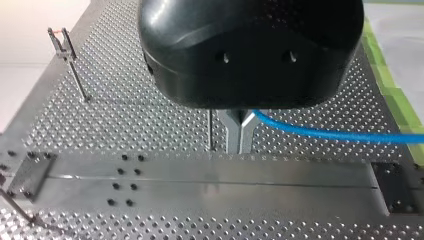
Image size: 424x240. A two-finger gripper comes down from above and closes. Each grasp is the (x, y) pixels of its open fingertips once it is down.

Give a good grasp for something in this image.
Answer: [[44, 45], [79, 42]]

